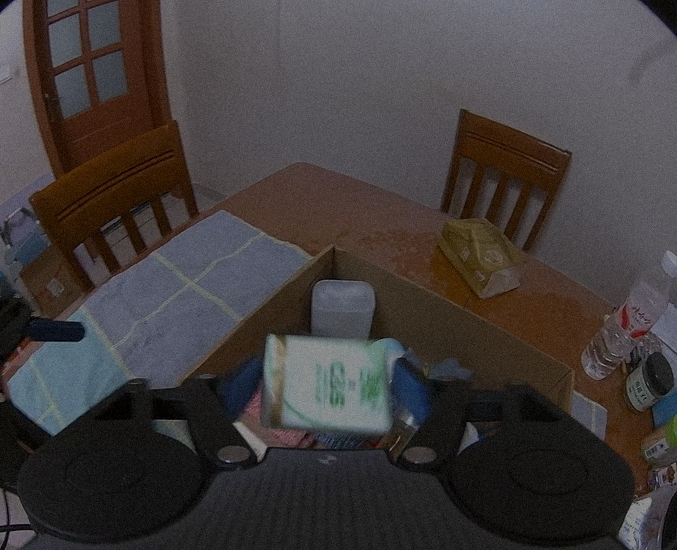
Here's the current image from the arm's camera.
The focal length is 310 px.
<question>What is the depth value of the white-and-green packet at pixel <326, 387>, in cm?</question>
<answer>12.5 centimetres</answer>
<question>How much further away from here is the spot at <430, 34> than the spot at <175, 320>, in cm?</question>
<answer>34.3 centimetres</answer>
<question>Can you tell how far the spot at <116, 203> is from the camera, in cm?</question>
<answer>58.1 centimetres</answer>
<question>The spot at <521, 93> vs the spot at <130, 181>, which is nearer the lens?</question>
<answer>the spot at <130, 181></answer>
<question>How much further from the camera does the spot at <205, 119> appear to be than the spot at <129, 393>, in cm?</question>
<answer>147.3 centimetres</answer>
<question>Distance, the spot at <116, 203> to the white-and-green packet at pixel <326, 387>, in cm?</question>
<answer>70.3 centimetres</answer>
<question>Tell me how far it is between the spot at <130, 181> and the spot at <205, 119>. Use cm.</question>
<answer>125.0 centimetres</answer>
